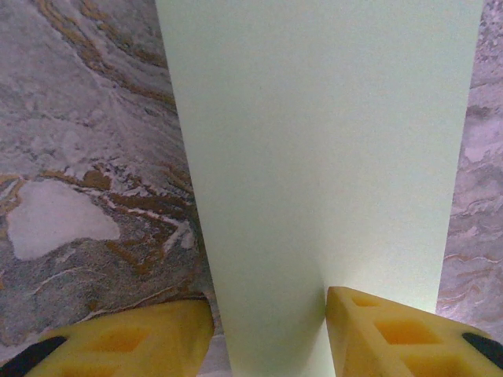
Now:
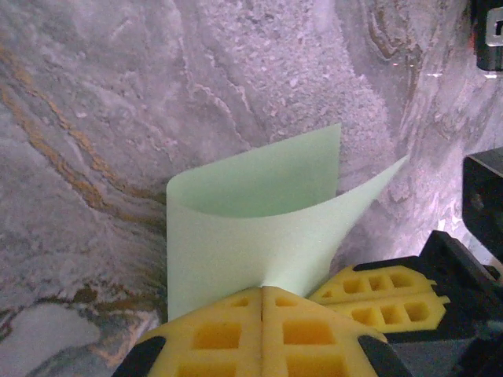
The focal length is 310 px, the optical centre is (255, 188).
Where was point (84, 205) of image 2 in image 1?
[80, 63]
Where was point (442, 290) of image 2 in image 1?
out of view
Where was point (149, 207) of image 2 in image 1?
[165, 80]
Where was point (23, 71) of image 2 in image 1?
out of view
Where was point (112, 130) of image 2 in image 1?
out of view
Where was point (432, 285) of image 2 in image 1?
out of view
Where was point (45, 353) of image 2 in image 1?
[60, 237]
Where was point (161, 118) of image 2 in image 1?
out of view
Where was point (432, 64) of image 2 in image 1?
out of view
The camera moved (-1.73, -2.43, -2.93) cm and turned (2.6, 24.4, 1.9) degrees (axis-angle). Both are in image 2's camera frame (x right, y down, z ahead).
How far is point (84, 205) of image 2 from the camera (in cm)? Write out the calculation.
Match in image 1: (80, 63)
Lens distortion: small
Corrected for the turn = (80, 63) rotated by (-2.6, -24.4, -1.9) degrees = (-168, 36)
Shift in x = -168 - 84 = -252 px
Pixels from centre = -168 - 255 = -423 px
Depth = (focal length × move right - pixels from centre × move ahead) / shift = (310 × (-1.73) - (-423) × (-2.93)) / (-252) = (-536.3 - 1239.39) / (-252) = -1775.69 / (-252) = 7.0 cm
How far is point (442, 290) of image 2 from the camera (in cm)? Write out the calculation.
Match in image 1: out of view, so can't triangulate
Depth by eye ≈ 14.4 cm
